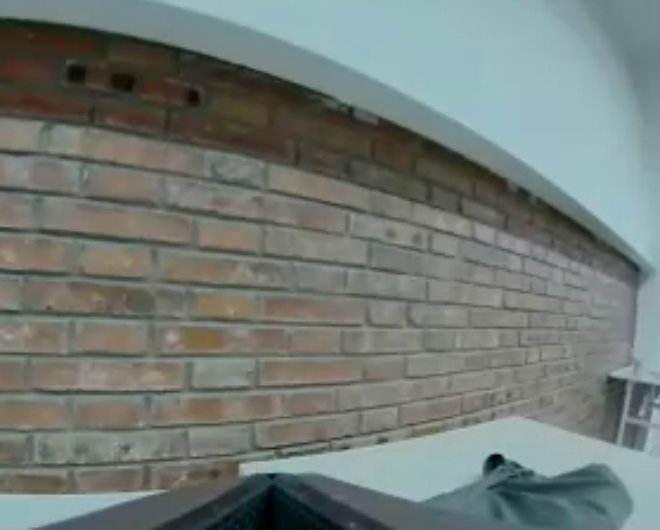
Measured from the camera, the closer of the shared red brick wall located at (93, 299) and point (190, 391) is the shared red brick wall located at (93, 299).
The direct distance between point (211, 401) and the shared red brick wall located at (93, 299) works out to 254 millimetres.
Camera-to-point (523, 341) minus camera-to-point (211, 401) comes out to 592 millimetres.
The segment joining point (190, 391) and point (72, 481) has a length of 242 millimetres.
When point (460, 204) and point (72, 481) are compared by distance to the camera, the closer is point (72, 481).
